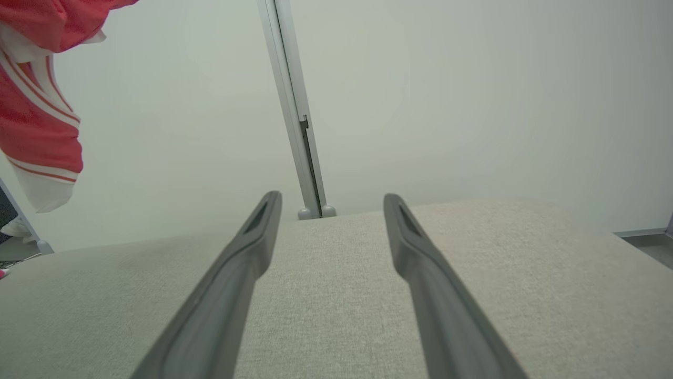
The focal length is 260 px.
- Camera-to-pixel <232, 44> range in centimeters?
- Around 57.5 centimetres.
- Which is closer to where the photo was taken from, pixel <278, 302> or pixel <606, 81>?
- That's pixel <278, 302>.
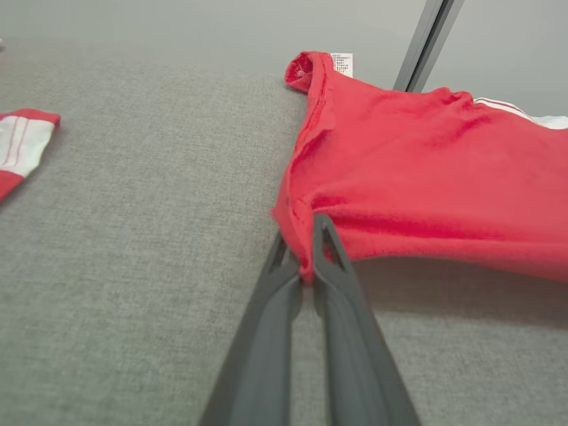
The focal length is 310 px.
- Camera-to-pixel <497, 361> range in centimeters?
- Around 13.0 centimetres.
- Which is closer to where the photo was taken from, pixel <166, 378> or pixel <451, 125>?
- That's pixel <166, 378>.
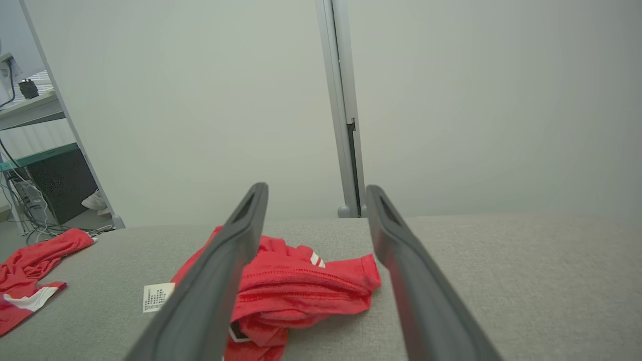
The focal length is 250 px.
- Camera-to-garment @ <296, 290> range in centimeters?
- Around 19.4 centimetres.
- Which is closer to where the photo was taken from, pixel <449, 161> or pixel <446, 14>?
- That's pixel <446, 14>.
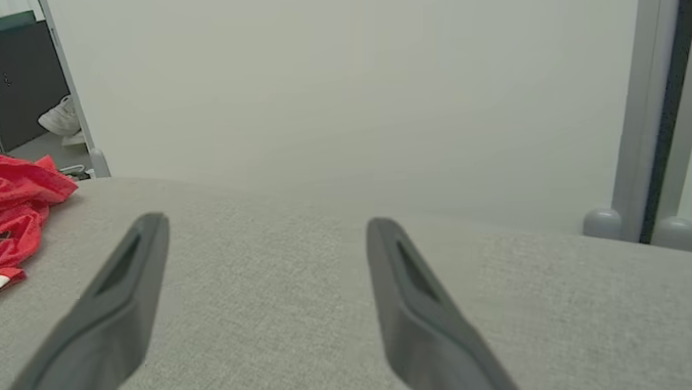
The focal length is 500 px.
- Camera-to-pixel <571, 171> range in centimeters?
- Around 62.1 centimetres.
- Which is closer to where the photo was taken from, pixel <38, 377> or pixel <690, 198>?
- That's pixel <38, 377>.
